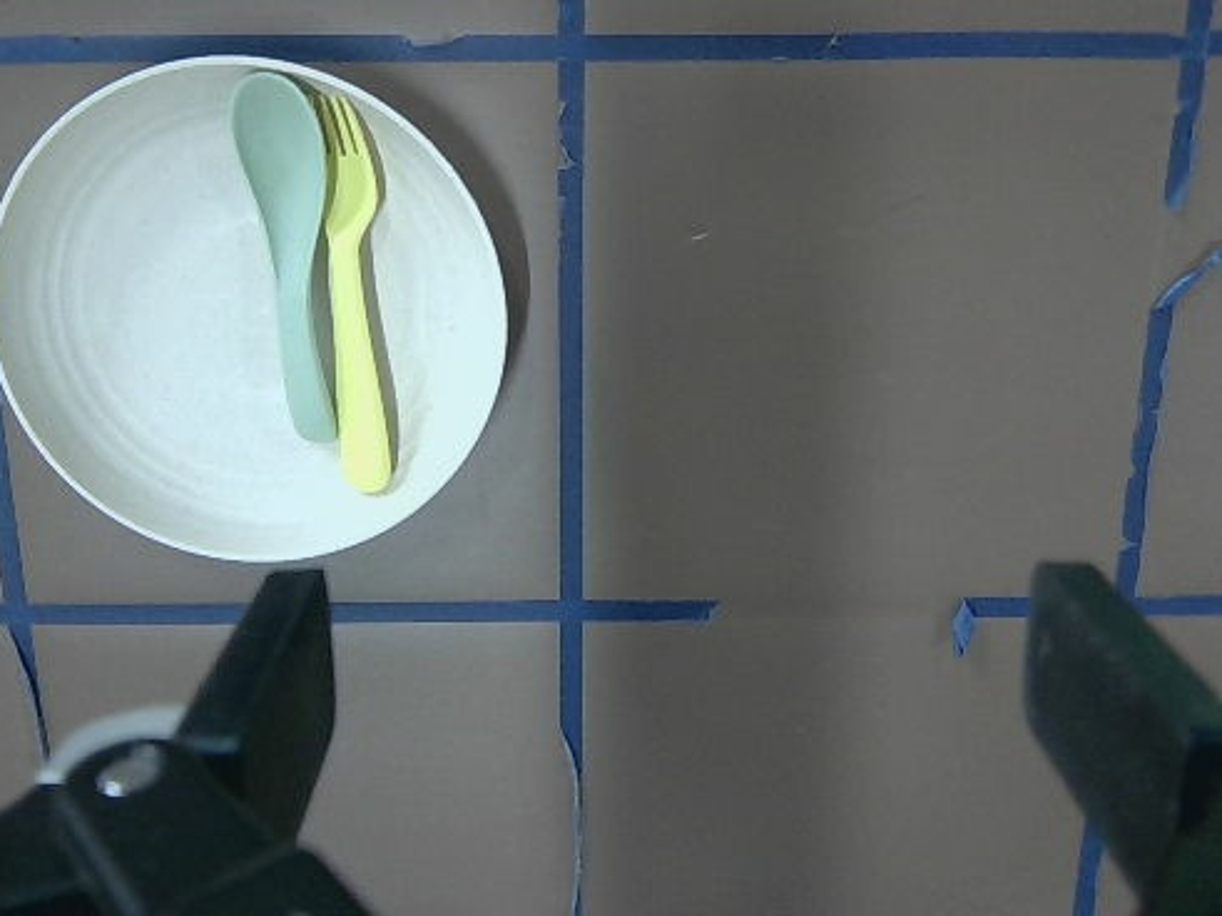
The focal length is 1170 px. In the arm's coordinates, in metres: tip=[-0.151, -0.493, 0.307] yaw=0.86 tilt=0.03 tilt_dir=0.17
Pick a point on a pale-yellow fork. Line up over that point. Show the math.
Pale-yellow fork: at (354, 322)
Going straight down, the gripper lands at: (619, 235)
Error right in the image ~ -0.104 m
Error up in the image ~ -0.029 m
Image right, in the arm's axes = (cos(yaw), sin(yaw)) = (cos(0.86), sin(0.86)) = (0.652, 0.758)
Image up, in the arm's axes = (-sin(yaw), cos(yaw)) = (-0.758, 0.652)
Move = error right * image right + error up * image up = -0.104 * (0.652, 0.758) + (-0.029) * (-0.758, 0.652) = (-0.046, -0.098) m
Goal = tip + move = (-0.151, -0.493) + (-0.046, -0.098) = (-0.197, -0.591) m
Length of the move = sqrt((-0.046)**2 + (-0.098)**2) = 0.108 m
Lined up before the move (within 0.02 m)? 0.108 >= 0.02, so no
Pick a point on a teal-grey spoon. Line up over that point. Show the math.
Teal-grey spoon: at (292, 255)
Going straight down, the gripper lands at: (619, 235)
Error right in the image ~ -0.125 m
Error up in the image ~ -0.001 m
Image right, in the arm's axes = (cos(yaw), sin(yaw)) = (cos(0.86), sin(0.86)) = (0.652, 0.758)
Image up, in the arm's axes = (-sin(yaw), cos(yaw)) = (-0.758, 0.652)
Move = error right * image right + error up * image up = -0.125 * (0.652, 0.758) + (-0.001) * (-0.758, 0.652) = (-0.081, -0.095) m
Goal = tip + move = (-0.151, -0.493) + (-0.081, -0.095) = (-0.232, -0.588) m
Length of the move = sqrt((-0.081)**2 + (-0.095)**2) = 0.125 m
Lined up before the move (within 0.02 m)? 0.125 >= 0.02, so no
